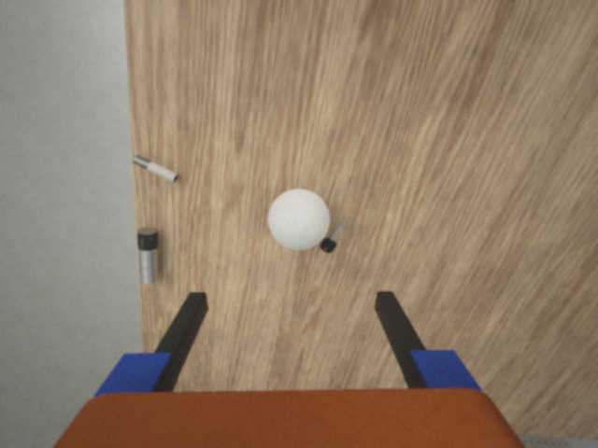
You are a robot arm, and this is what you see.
What's the as-the-crow-flies distance from the battery at pixel (x=155, y=168) to the ball at pixel (x=298, y=219)?
A. 0.17 meters
B. 0.26 meters
Answer:
A.
What's the as-the-crow-flies distance from the spot at pixel (x=568, y=325) to the key at pixel (x=331, y=241)?
A. 0.43 meters
B. 0.84 meters
Answer:
A.
What's the as-the-crow-flies distance from the spot at pixel (x=313, y=236) to the spot at pixel (x=368, y=150)?
A. 0.12 meters
B. 0.26 meters
Answer:
A.
What's the as-the-crow-flies distance from the spot at pixel (x=52, y=206) to the spot at pixel (x=185, y=128)?
A. 1.02 meters
B. 0.53 meters
Answer:
A.
What's the as-the-crow-flies distance from the spot at pixel (x=292, y=255) to the spot at pixel (x=534, y=94)?
A. 0.50 meters
B. 0.21 meters
C. 0.13 meters
D. 0.32 meters
Answer:
D.
Depth estimate for the battery at pixel (x=155, y=168), please.
A. 0.26 meters
B. 0.12 meters
Answer:
A.
For this image, is the ball at pixel (x=298, y=219) less than 0.3 meters away from the camera?
A. No
B. Yes
Answer:
B.
Along the viewing direction, how far away is the spot at pixel (x=292, y=255)?
A. 0.32 meters
B. 0.51 meters
Answer:
A.
